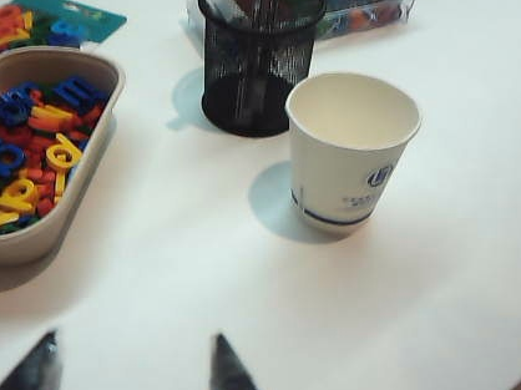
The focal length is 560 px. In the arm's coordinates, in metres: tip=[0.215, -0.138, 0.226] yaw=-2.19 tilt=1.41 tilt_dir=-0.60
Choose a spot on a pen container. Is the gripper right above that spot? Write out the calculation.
Pen container: pixel (258, 54)
Going straight down, the gripper lands: below the picture
Gap right in the picture ~ 0.044 m
Gap up in the picture ~ 0.283 m
Picture right, in the arm's axes = (cos(yaw), sin(yaw)) = (cos(-2.19), sin(-2.19)) = (-0.580, -0.814)
Picture up, in the arm's axes = (-sin(yaw), cos(yaw)) = (0.814, -0.580)
Move = gap right * picture right + gap up * picture up = 0.044 * (-0.580, -0.814) + 0.283 * (0.814, -0.580) = (0.205, -0.200) m
Goal = tip + move = (0.215, -0.138) + (0.205, -0.200) = (0.420, -0.338) m
Distance to move = sqrt(0.205**2 + (-0.200)**2) = 0.286 m
Lined up (within 0.02 m)? 0.286 >= 0.02, so no
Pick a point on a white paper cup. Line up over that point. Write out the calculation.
White paper cup: pixel (349, 150)
Going straight down, the gripper lands: below the picture
Gap right in the picture ~ 0.083 m
Gap up in the picture ~ 0.180 m
Picture right, in the arm's axes = (cos(yaw), sin(yaw)) = (cos(-2.19), sin(-2.19)) = (-0.580, -0.814)
Picture up, in the arm's axes = (-sin(yaw), cos(yaw)) = (0.814, -0.580)
Move = gap right * picture right + gap up * picture up = 0.083 * (-0.580, -0.814) + 0.180 * (0.814, -0.580) = (0.098, -0.172) m
Goal = tip + move = (0.215, -0.138) + (0.098, -0.172) = (0.313, -0.310) m
Distance to move = sqrt(0.098**2 + (-0.172)**2) = 0.198 m
Already lined up (within 0.02 m)? 0.198 >= 0.02, so no
